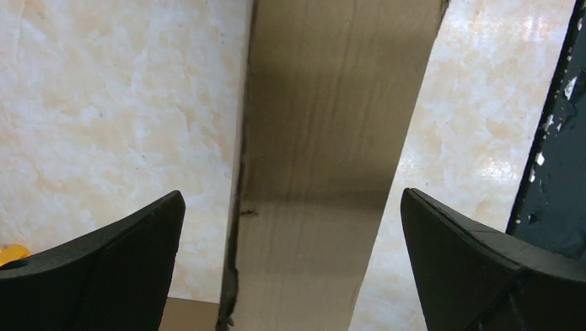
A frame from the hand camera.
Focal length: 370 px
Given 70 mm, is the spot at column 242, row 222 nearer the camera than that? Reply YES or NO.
NO
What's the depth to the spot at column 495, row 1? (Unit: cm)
Roughly 26.0 cm
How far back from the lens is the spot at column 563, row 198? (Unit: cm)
Roughly 31.3 cm
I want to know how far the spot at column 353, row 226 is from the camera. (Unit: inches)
Roughly 5.8 in
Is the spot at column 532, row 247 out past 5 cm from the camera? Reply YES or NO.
YES
